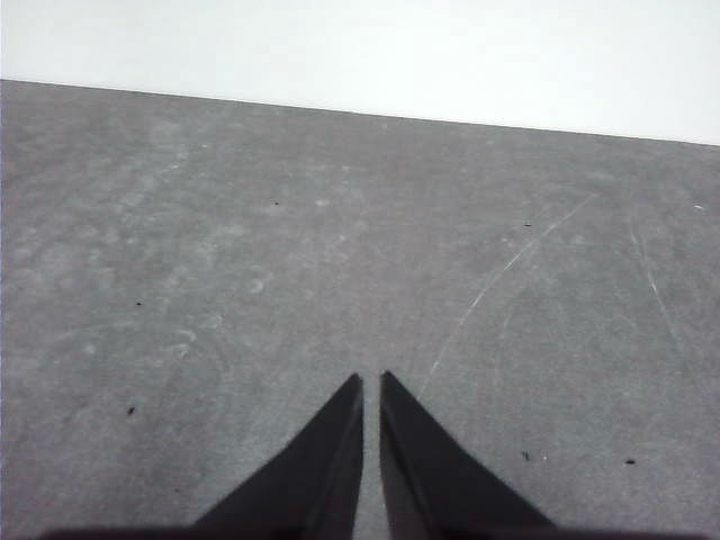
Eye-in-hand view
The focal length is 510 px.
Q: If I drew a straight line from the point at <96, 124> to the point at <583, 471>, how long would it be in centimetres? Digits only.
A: 58.5
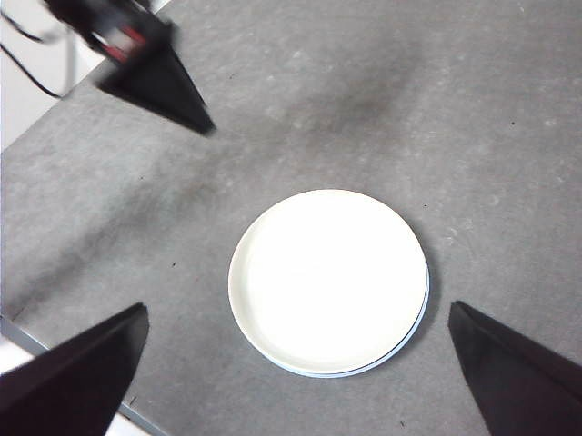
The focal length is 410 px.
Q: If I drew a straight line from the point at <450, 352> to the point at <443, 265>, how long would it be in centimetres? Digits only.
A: 9.1
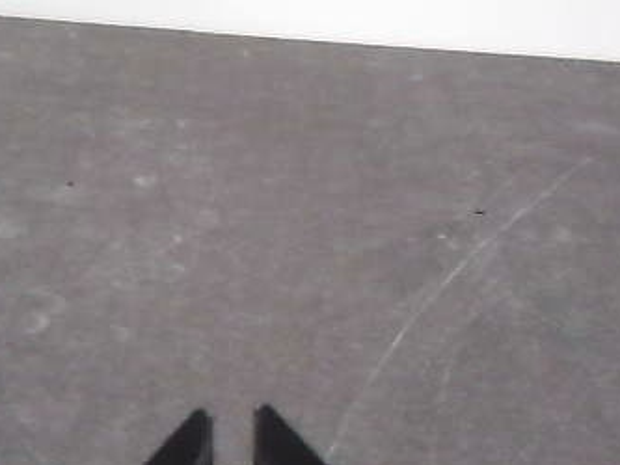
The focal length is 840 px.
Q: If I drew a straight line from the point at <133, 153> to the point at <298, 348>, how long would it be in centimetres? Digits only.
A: 19.6
